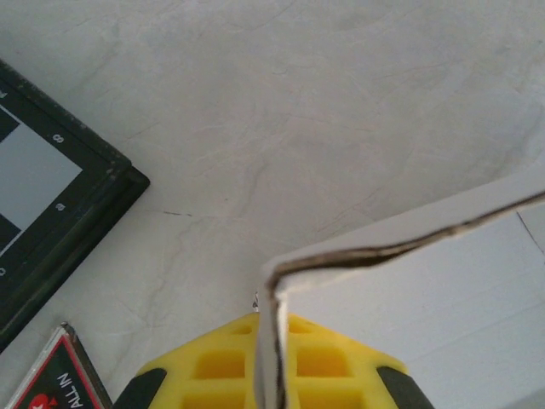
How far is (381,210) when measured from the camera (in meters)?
0.22

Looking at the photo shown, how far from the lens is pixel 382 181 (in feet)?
0.75

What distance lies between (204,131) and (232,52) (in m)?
0.06

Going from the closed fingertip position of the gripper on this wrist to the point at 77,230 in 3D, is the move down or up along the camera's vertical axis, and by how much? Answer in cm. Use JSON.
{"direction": "up", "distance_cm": 2.2}

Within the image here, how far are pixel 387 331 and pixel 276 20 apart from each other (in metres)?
0.23

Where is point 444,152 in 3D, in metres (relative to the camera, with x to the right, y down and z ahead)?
(0.126, -0.038, 0.236)

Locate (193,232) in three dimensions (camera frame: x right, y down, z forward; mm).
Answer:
(-46, 17, 210)

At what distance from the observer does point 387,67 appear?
244mm

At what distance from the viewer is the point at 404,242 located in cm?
22.1

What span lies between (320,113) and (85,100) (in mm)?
158

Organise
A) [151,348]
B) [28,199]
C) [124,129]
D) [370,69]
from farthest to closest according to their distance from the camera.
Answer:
[370,69] > [124,129] > [151,348] > [28,199]

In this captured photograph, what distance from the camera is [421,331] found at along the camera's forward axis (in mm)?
209

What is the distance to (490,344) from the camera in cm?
21.0

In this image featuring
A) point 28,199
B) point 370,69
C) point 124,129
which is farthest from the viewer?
point 370,69

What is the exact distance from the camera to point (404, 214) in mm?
225

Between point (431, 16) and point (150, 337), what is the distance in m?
0.30

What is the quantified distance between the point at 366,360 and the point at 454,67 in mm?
259

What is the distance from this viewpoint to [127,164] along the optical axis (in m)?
0.17

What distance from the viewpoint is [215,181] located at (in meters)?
0.22

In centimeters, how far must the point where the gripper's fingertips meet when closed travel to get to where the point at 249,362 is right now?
2.7

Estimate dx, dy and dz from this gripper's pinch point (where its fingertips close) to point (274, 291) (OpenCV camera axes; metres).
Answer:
(0.004, 0.019, 0.116)

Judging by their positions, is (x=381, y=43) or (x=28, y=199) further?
(x=381, y=43)

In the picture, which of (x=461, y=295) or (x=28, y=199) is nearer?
(x=28, y=199)

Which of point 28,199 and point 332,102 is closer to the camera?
point 28,199

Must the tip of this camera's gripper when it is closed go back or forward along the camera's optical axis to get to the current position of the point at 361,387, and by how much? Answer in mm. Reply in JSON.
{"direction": "back", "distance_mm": 35}

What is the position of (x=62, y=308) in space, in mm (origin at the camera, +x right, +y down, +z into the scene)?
(-121, 60, 195)
